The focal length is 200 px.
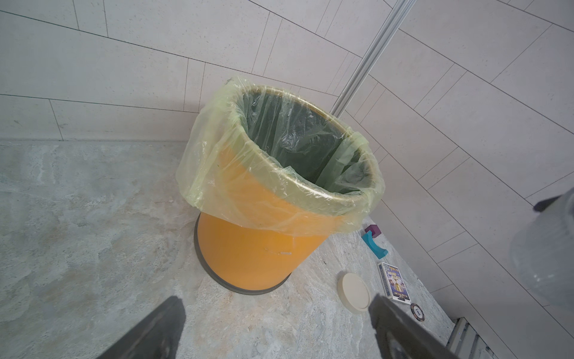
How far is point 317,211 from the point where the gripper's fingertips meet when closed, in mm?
123

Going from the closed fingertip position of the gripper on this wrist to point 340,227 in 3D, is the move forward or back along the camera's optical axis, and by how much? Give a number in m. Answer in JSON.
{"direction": "forward", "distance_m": 0.149}

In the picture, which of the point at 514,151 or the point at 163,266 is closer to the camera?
the point at 163,266

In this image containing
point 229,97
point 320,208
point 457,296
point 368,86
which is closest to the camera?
point 320,208

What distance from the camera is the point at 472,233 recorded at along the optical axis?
0.55 m

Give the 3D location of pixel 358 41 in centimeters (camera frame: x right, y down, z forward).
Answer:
(25.2, -43.5, 63.6)

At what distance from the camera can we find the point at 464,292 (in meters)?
0.58

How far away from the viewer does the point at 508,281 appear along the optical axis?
50.8 cm

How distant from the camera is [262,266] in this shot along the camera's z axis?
30.1cm

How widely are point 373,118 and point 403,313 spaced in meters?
0.76

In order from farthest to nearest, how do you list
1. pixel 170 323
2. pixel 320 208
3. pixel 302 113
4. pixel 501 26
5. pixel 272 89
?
pixel 501 26 → pixel 302 113 → pixel 272 89 → pixel 320 208 → pixel 170 323

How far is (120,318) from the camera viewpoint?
0.909 feet

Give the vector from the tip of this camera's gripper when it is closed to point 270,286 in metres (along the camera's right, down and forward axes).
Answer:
(-0.016, 0.117, 0.271)

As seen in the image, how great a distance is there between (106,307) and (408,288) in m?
0.68

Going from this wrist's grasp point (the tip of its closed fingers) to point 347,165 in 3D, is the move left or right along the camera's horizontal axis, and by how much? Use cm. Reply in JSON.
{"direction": "right", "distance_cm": 11.5}

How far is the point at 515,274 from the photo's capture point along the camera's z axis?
1.629 feet

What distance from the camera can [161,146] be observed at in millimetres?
496

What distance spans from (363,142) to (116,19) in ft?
1.51

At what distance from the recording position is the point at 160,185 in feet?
1.41

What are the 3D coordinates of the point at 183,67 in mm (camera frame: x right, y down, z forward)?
(-209, -247, 441)

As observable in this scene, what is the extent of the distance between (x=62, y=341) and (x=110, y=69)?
41.3cm

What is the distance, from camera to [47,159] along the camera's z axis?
367mm

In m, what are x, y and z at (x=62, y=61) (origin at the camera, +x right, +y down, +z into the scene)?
(-0.368, -0.202, 0.341)

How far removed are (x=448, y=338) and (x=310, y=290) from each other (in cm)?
40.8

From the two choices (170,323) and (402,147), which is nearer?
(170,323)

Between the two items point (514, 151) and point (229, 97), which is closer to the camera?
point (229, 97)

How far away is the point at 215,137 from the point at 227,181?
45mm
